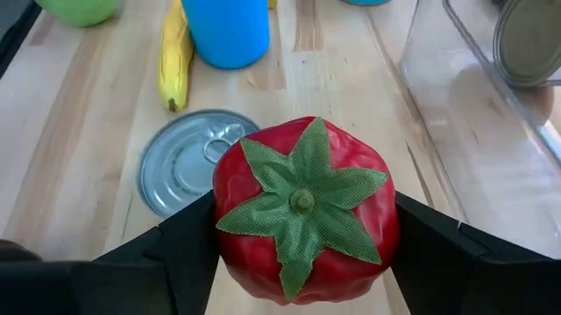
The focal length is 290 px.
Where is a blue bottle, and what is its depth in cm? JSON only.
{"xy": [229, 22], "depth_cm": 22.6}
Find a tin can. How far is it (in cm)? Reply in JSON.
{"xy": [188, 145], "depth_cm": 19.2}
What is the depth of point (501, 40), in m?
0.24
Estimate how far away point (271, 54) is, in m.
0.28
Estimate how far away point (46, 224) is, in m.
0.20
